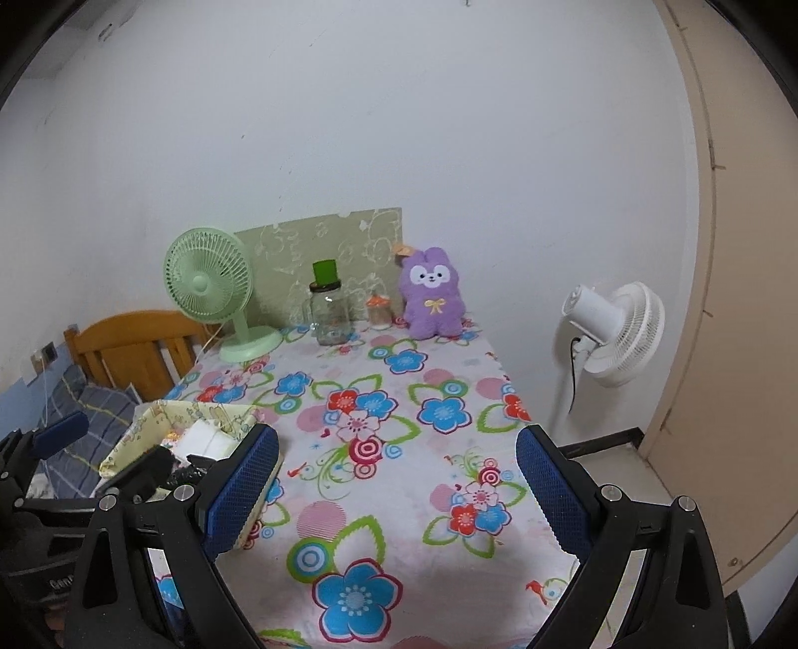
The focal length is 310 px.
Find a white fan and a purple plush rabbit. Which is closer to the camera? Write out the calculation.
White fan: at (622, 327), depth ≈ 60.9 cm
Purple plush rabbit: at (428, 280), depth ≈ 68.0 cm
Compare the depths: 60.9 < 68.0
Closer: white fan
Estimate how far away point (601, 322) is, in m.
0.631
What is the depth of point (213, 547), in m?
0.056
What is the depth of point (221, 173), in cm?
63.3
